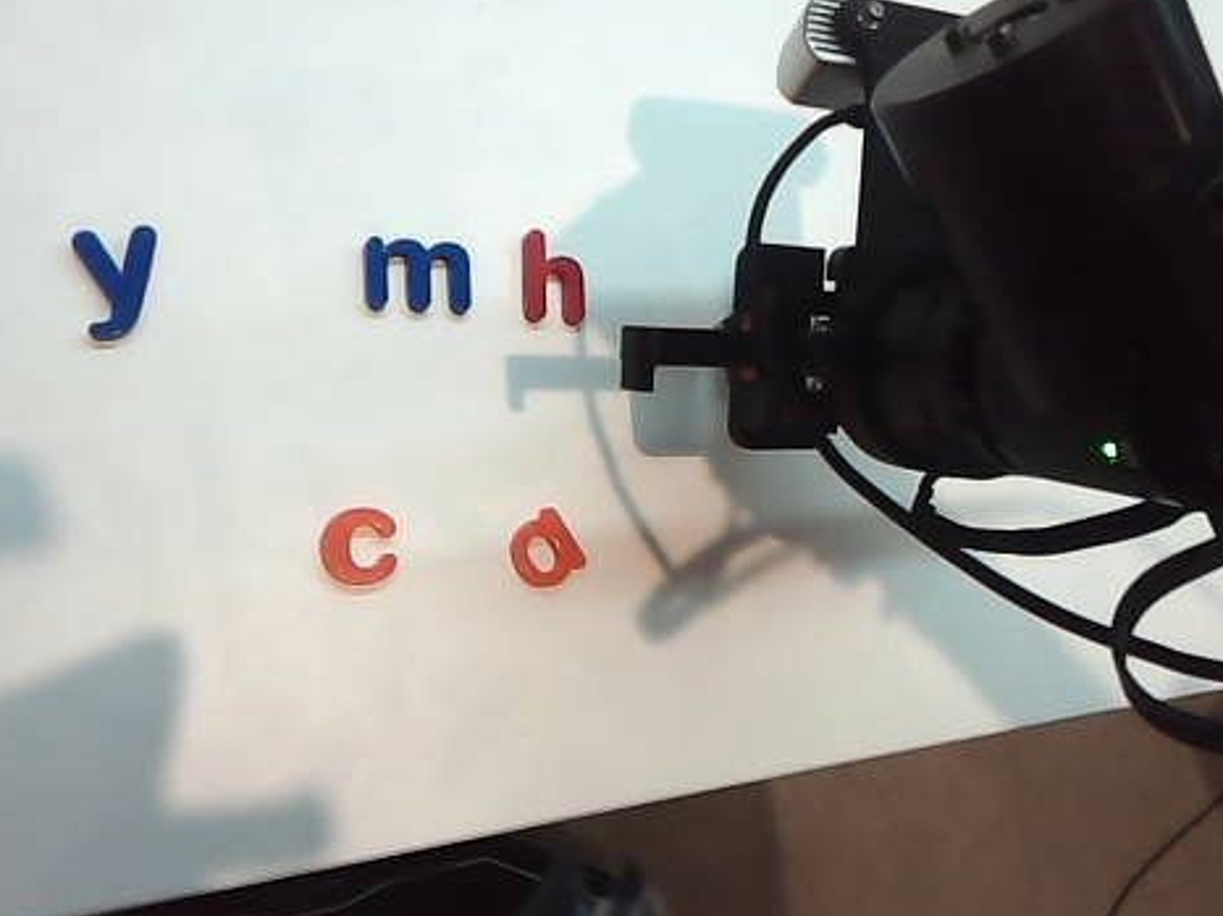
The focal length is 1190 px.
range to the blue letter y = 35.0 cm
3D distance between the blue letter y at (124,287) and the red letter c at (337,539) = 9.6 cm
